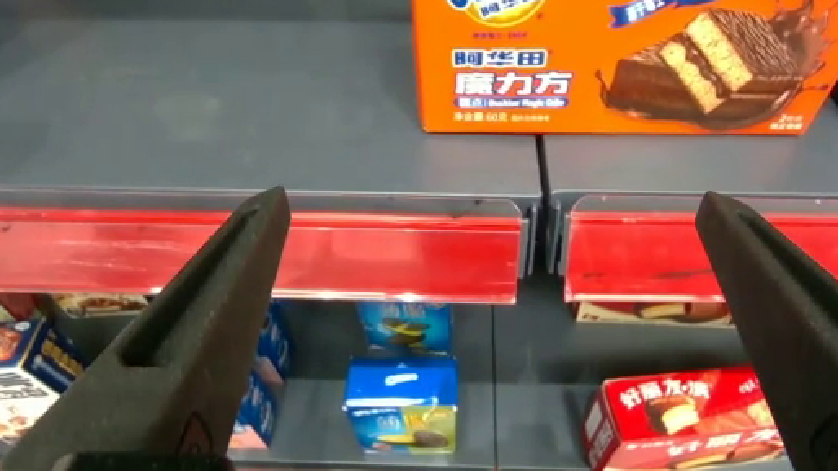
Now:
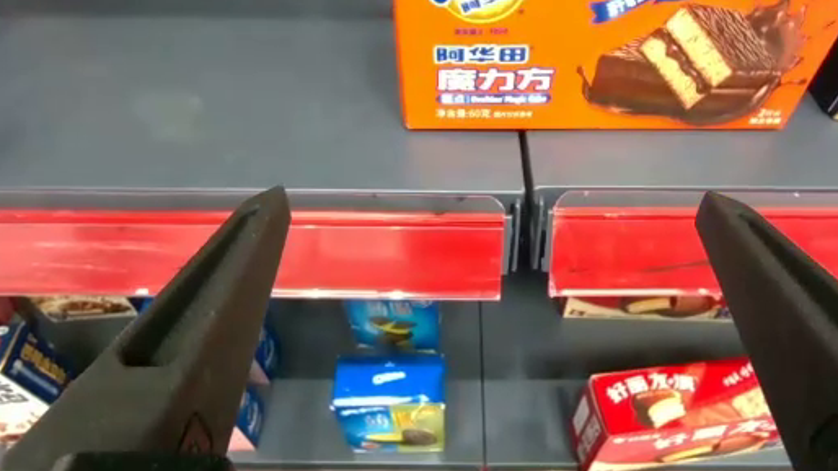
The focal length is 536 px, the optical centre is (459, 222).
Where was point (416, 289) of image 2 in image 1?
[429, 291]
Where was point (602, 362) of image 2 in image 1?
[617, 368]
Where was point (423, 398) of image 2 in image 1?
[435, 400]
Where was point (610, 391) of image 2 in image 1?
[623, 397]
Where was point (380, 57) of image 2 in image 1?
[398, 60]
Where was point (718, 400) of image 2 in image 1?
[732, 407]
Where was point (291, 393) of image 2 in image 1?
[304, 393]
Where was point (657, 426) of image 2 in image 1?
[671, 432]
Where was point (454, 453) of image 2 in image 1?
[464, 456]
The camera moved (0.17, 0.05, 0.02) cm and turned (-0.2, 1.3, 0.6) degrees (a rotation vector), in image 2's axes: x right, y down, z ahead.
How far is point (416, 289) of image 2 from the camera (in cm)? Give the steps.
Same point in image 1: (429, 291)
Lens distortion: small
Without the rotation = (429, 291) rotated by (0.2, -1.3, -0.6) degrees = (418, 290)
Shift in x = 418 - 416 = 2 px, too small to triangulate
Depth by eye ≈ 22.9 cm
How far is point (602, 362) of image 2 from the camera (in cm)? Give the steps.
Same point in image 1: (617, 368)
Lens distortion: small
Without the rotation = (617, 368) rotated by (0.2, -1.3, -0.6) degrees = (605, 363)
Shift in x = 605 - 602 = 3 px, too small to triangulate
Depth by eye ≈ 60.5 cm
